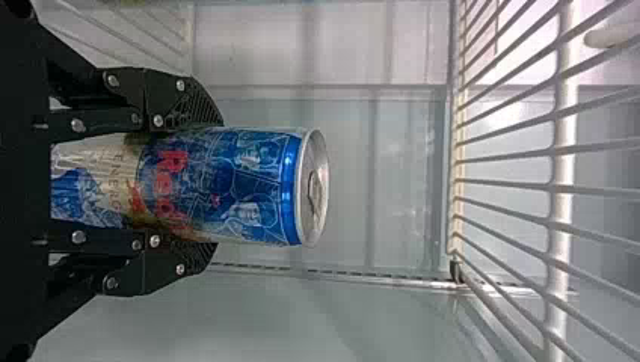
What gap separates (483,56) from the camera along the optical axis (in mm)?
287

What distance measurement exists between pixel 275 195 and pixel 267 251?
23.6cm

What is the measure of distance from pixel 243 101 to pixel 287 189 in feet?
0.815

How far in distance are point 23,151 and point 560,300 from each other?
7.86 inches

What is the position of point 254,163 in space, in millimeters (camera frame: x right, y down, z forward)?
(-28, -6, 129)

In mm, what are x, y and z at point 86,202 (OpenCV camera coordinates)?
(-107, 11, 146)

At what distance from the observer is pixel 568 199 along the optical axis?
14.8cm

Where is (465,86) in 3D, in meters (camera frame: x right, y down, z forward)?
(0.126, -0.084, 0.294)

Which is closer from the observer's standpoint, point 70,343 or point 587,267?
point 70,343

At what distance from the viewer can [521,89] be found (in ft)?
1.026

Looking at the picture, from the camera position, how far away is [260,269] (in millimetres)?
322

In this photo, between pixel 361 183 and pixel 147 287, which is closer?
pixel 147 287

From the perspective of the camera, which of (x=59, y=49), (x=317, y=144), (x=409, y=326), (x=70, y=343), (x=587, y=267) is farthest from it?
(x=587, y=267)

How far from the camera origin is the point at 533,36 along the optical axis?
303 millimetres

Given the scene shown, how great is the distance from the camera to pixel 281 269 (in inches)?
12.77

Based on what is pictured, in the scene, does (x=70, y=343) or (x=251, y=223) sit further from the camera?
(x=70, y=343)

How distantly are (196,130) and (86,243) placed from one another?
0.061 metres

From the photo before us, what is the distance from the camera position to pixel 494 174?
330mm

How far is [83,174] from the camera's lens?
0.146 metres

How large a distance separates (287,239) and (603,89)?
1.139 feet

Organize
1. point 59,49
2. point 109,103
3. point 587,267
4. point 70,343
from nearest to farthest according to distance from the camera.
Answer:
point 59,49 → point 109,103 → point 70,343 → point 587,267

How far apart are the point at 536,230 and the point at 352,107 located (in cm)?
22.3

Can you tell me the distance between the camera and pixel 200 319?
216mm
